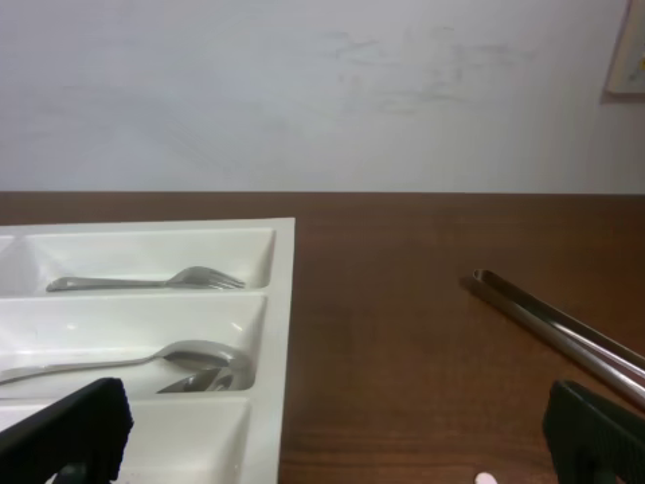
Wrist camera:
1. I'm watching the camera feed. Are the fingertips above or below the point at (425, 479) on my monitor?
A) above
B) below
A
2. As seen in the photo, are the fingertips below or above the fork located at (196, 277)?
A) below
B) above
A
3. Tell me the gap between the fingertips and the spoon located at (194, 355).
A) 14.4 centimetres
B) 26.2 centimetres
B
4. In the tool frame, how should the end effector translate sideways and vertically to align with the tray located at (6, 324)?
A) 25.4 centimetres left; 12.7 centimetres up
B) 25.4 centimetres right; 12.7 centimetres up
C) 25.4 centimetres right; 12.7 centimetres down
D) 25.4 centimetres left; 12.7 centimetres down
D
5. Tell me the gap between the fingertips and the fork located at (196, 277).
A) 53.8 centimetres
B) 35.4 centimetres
B
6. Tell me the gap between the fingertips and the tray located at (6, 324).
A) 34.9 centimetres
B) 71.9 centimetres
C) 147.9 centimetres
A
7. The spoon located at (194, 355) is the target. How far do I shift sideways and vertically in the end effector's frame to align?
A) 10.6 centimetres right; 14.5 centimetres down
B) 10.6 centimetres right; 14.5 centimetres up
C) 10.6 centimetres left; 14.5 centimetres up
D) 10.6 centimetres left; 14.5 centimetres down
D
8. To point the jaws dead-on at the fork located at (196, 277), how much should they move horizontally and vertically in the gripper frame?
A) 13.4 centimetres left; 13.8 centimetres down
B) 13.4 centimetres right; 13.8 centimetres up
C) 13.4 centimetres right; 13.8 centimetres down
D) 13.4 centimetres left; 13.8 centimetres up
A
